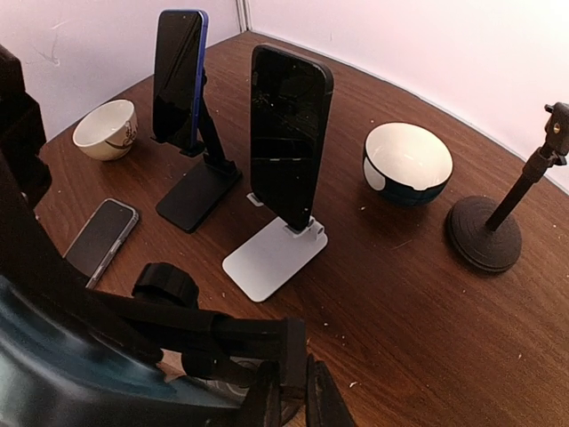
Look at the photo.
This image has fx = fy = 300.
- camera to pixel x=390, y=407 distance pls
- around 23.3cm
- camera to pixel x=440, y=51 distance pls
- around 44.2cm
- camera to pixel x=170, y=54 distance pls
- around 26.3cm
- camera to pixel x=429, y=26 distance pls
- around 42.6cm
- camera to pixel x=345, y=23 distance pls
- around 55.2cm
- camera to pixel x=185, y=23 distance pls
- around 23.8cm
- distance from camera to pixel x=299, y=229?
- around 26.2cm
